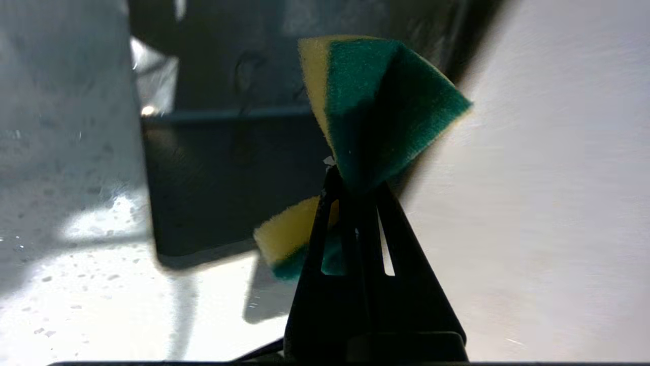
(1) What's the z-distance of the spot at pixel [280, 305] from the camera?
Options: 38.8 centimeters | 57.4 centimeters | 26.2 centimeters
Solution: 26.2 centimeters
